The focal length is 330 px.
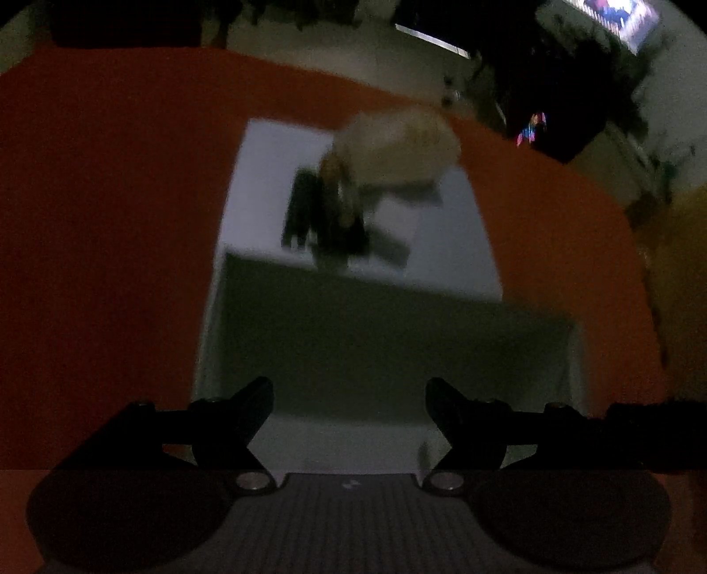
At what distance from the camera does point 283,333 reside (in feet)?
1.047

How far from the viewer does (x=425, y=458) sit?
310 mm

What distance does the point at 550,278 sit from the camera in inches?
19.52

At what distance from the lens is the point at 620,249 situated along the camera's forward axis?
2.173 feet

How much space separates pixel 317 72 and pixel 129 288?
0.542 metres

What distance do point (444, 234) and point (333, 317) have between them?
0.688ft

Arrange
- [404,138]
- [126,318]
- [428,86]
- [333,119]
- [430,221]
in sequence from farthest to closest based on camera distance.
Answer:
[428,86], [333,119], [430,221], [404,138], [126,318]

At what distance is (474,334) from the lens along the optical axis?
33.5cm

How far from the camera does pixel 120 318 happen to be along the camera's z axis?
0.893 ft

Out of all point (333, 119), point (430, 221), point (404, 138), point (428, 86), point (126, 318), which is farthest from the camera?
point (428, 86)

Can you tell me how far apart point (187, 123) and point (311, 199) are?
26.3cm

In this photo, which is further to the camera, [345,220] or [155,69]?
[155,69]

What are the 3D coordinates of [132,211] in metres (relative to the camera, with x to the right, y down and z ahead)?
(-0.265, -0.107, 0.319)

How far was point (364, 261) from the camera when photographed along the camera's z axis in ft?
1.180

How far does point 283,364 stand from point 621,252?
2.856 ft

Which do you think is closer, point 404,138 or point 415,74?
point 404,138

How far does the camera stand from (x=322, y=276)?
0.754ft

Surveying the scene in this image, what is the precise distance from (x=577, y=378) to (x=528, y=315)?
9.6cm

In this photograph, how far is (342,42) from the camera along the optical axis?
1640mm

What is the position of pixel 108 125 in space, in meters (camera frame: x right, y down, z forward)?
(-0.388, -0.277, 0.354)

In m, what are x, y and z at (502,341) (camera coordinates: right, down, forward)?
(0.170, 0.047, 0.354)

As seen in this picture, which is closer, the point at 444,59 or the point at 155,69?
the point at 155,69

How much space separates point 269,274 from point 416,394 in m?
0.203
